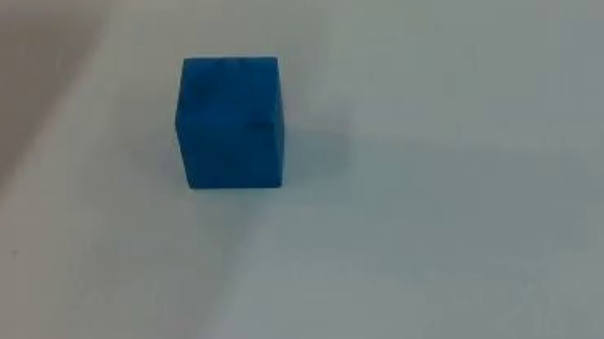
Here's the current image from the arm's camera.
The span of the small blue cube from edge to edge is 5.1 centimetres.
The image puts the small blue cube at a depth of 47.9 centimetres.
